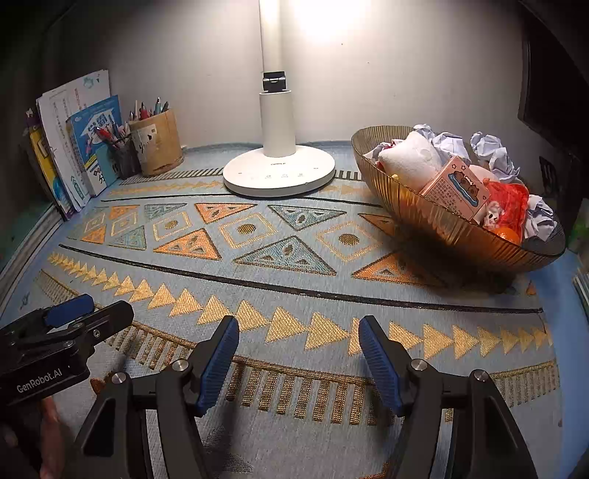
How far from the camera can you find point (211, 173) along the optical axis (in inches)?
12.86

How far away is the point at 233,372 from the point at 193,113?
45.5 cm

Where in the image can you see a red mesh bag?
(510, 203)

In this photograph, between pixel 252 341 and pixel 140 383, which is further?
pixel 252 341

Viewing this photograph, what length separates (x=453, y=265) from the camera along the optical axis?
177 mm

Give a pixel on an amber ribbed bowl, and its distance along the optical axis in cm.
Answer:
(442, 225), 12.4 cm

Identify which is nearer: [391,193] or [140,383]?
[140,383]

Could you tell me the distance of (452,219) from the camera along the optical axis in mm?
112

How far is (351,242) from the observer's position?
0.664 ft

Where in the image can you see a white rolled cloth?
(409, 162)

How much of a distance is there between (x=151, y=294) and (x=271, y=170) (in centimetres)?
20.6

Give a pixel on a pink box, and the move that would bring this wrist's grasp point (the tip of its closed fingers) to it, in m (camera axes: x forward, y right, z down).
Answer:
(455,190), offset (-0.003, 0.110, -0.086)

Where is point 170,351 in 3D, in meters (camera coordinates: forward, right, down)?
(0.133, -0.090, 0.064)

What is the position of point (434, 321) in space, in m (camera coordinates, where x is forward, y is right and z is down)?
(0.141, 0.101, 0.045)

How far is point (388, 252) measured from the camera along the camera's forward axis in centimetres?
19.1

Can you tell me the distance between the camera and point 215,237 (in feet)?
0.71

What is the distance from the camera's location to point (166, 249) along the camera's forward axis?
0.677ft

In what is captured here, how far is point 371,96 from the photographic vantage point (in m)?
0.28

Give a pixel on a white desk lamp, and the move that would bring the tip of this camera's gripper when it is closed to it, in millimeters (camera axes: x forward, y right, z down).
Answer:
[280, 177], offset (133, -22, -138)

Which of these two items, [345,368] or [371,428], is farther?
[345,368]

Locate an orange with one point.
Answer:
(510, 234)

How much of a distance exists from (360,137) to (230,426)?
0.942 feet

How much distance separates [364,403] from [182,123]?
52.4 centimetres
